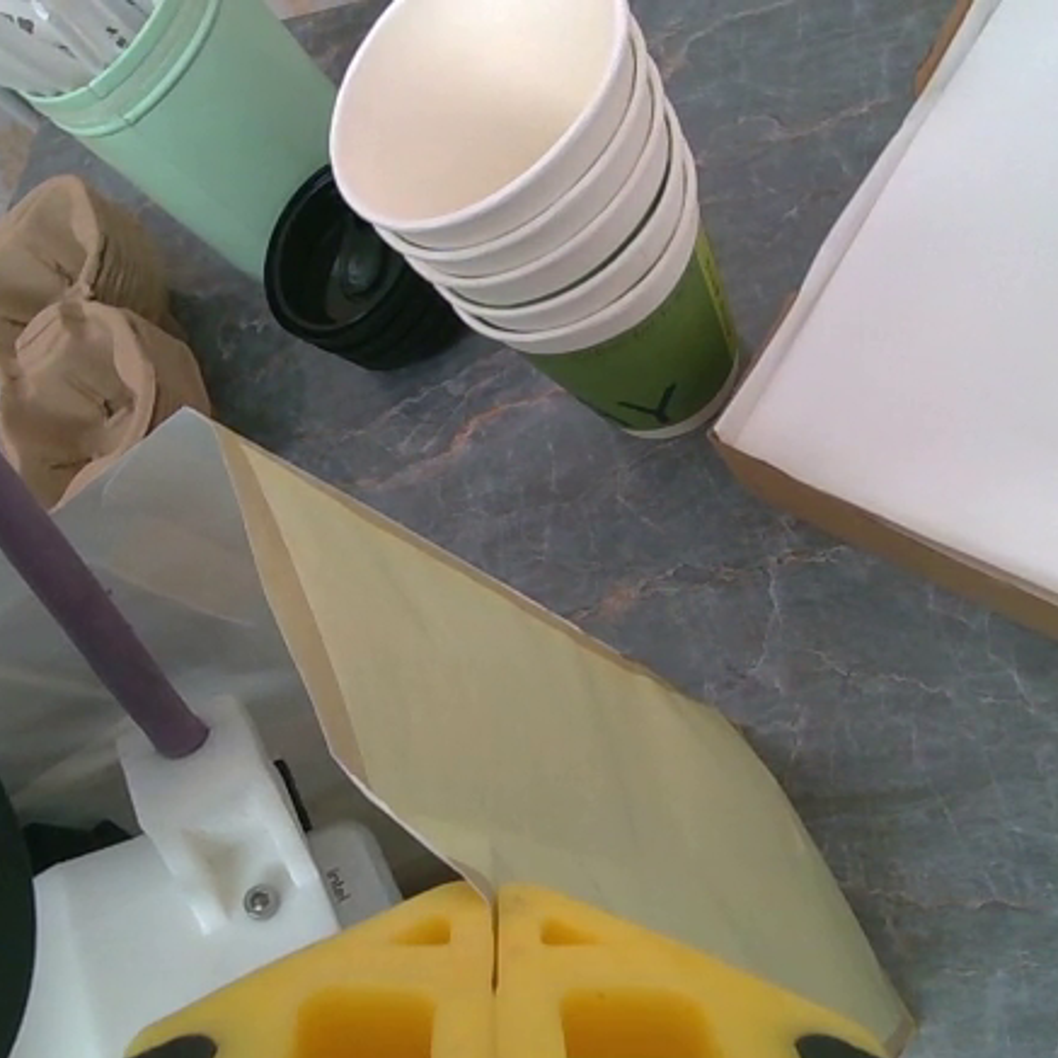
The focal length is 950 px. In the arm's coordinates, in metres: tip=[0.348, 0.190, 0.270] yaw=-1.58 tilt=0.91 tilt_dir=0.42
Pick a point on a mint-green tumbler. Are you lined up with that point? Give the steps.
Mint-green tumbler: pixel (209, 110)
Where the gripper would land, going straight down: (874, 920)
Gap right in the picture: about -0.211 m
Gap up in the picture: about 0.326 m
Picture right, in the arm's axes = (cos(yaw), sin(yaw)) = (cos(-1.58), sin(-1.58)) = (-0.009, -1.000)
Picture up, in the arm's axes = (-sin(yaw), cos(yaw)) = (1.000, -0.009)
Move = gap right * picture right + gap up * picture up = -0.211 * (-0.009, -1.000) + 0.326 * (1.000, -0.009) = (0.328, 0.208) m
Target = tip + move = (0.348, 0.190) + (0.328, 0.208) = (0.676, 0.398) m
Distance to move = sqrt(0.328^2 + 0.208^2) = 0.388 m
Lined up (within 0.02 m)? 0.388 >= 0.02, so no
